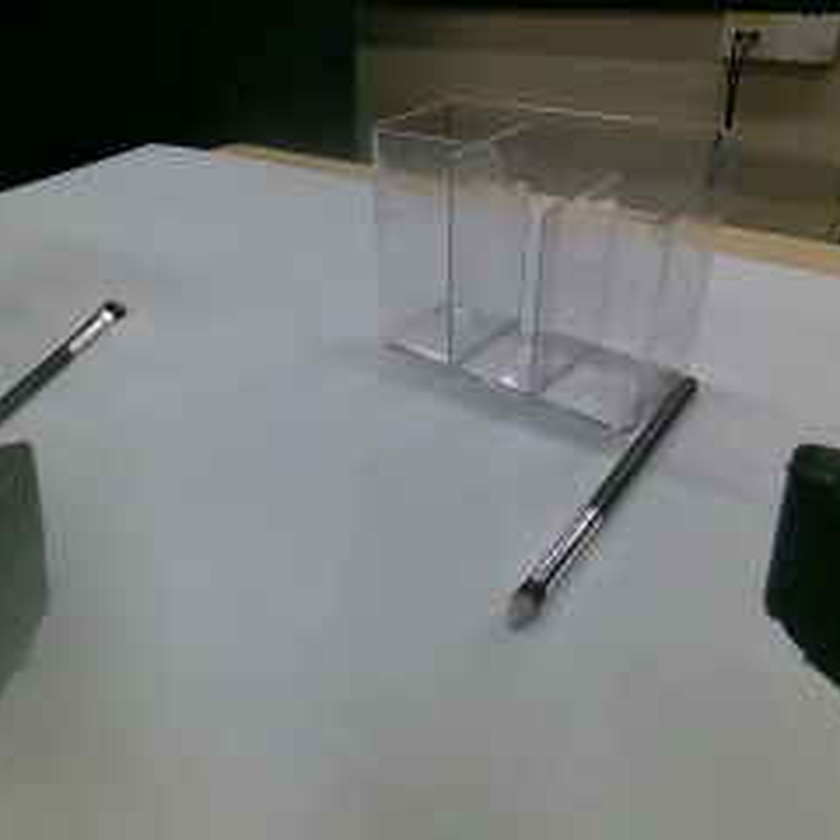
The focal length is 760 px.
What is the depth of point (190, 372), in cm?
35.3
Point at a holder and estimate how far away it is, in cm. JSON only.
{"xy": [551, 208], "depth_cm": 26.3}
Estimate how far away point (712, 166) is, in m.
0.266
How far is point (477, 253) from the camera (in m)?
0.299
